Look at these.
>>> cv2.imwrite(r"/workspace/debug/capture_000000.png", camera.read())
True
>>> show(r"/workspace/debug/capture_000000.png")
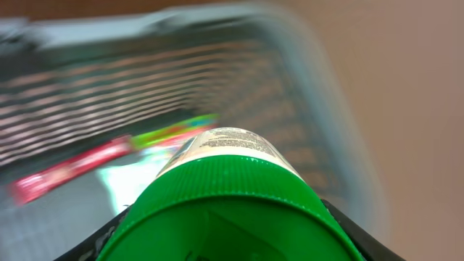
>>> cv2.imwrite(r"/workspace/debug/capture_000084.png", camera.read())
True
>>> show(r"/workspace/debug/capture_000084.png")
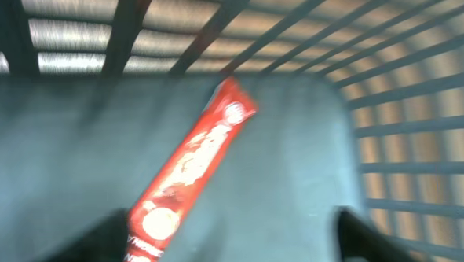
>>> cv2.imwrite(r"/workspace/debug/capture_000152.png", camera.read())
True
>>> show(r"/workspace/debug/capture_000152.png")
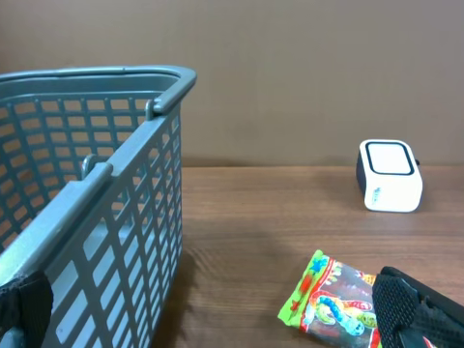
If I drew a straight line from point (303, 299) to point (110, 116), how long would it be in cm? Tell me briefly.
Close to 34.4 cm.

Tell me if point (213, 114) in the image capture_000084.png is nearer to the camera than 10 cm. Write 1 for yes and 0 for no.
0

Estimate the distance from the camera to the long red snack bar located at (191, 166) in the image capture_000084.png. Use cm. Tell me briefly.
Maybe 17.4 cm.

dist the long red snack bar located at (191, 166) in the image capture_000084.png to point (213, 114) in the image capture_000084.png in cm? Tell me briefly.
4.2 cm

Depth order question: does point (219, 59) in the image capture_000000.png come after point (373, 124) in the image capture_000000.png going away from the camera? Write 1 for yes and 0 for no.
0

